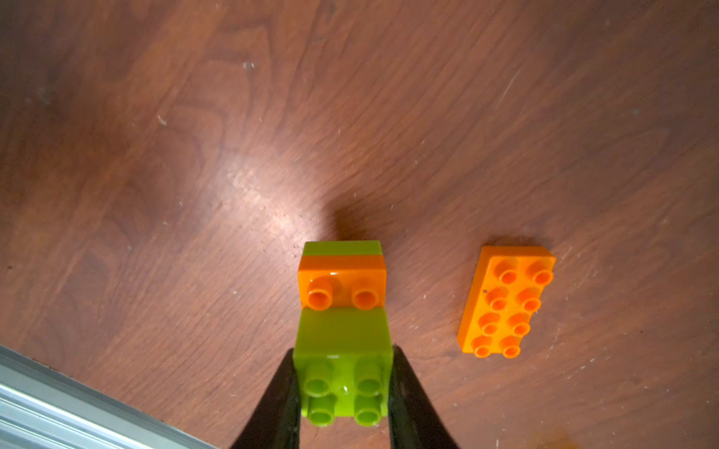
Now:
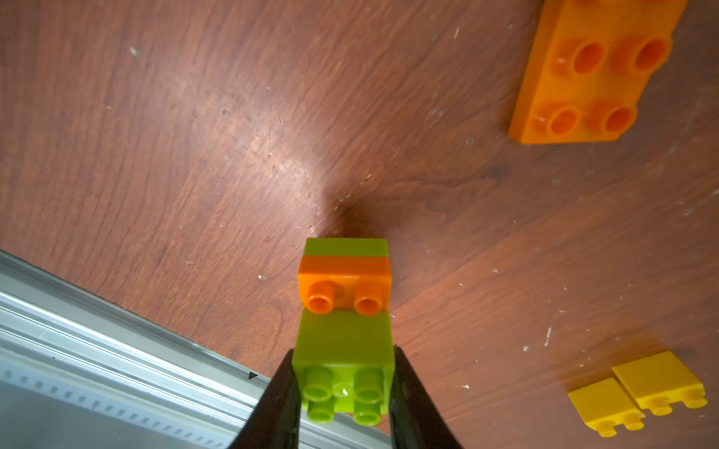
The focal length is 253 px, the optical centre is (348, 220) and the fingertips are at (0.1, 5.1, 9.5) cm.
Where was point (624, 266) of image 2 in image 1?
[540, 403]
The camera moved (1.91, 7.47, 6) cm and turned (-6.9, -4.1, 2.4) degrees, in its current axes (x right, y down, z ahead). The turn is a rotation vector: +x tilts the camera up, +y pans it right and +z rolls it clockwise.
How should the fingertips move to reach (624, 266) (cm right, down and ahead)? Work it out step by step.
In image 1: (540, 403)
Lens distortion: small, but non-square pixels can throw off triangulation
Depth by eye ~ 12.7 cm
Right of the camera ~ 14.0 cm
Down from the camera ~ 2.2 cm
From the fingertips = (right, down, depth) - fingertips = (14.0, 2.2, 12.7) - (0.1, 5.1, 9.5) = (13.9, -2.9, 3.2) cm
Between the fingers? no
